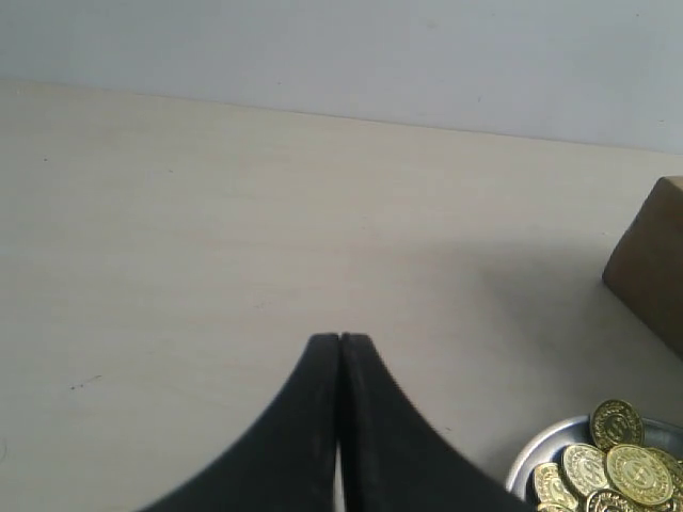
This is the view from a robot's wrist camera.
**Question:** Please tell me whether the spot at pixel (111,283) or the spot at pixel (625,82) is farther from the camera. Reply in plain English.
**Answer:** I think the spot at pixel (625,82).

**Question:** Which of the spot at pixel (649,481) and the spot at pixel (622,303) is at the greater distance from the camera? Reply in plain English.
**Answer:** I think the spot at pixel (622,303).

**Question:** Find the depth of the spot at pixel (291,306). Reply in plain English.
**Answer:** Roughly 0.372 m.

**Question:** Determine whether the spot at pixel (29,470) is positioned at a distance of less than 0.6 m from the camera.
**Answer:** yep

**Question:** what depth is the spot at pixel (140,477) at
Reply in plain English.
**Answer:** Depth: 0.263 m.

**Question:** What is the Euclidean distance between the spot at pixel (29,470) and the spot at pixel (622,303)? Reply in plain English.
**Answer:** Around 0.417 m, point to point.

